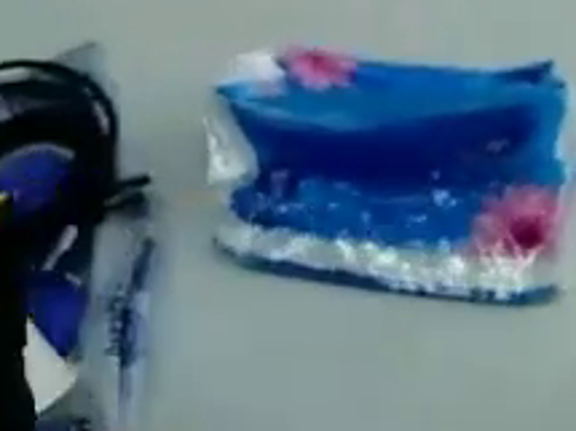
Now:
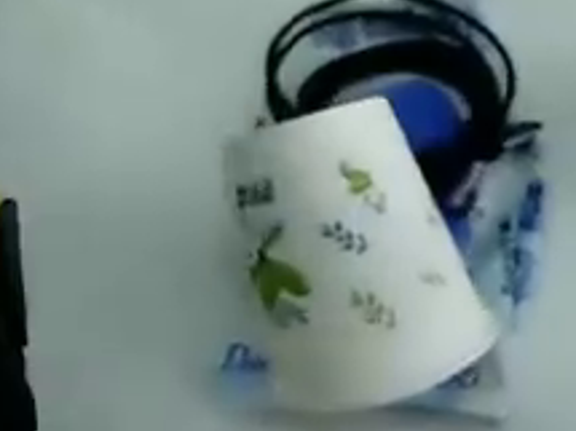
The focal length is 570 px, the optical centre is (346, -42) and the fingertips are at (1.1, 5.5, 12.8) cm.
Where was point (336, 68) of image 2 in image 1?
out of view
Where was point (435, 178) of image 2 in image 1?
[22, 243]
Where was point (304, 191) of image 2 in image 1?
out of view
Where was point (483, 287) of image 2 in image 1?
[84, 350]
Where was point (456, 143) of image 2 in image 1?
[61, 207]
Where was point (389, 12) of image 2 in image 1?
[18, 83]
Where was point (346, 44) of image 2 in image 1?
out of view
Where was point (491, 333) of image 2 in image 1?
[76, 394]
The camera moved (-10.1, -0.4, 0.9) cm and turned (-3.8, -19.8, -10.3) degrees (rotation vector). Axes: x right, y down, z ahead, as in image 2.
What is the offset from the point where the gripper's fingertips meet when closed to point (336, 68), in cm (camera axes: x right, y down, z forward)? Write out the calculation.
In image 1: out of view, so can't triangulate
Depth ≈ 27.8 cm
Right of the camera = (x - centre x) × depth / focal length = (336 - 346) × 27.8 / 570 = -0.5 cm
Down from the camera = (y - centre y) × depth / focal length = (68 - (-42)) × 27.8 / 570 = 5.4 cm
Offset = (right, down, depth) - fingertips = (-0.5, 5.4, 27.8) - (1.1, 5.5, 12.8) = (-1.6, -0.1, 15.0) cm
Between the fingers? no
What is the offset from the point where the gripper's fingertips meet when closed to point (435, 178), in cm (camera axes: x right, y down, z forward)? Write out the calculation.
In image 1: (22, 243)
Lens distortion: too large to triangulate
Depth ≈ 20.4 cm
Right of the camera ≈ 3.4 cm
Down from the camera ≈ 8.4 cm
Offset = (right, down, depth) - fingertips = (3.4, 8.4, 20.4) - (1.1, 5.5, 12.8) = (2.3, 2.9, 7.6) cm
Between the fingers? no
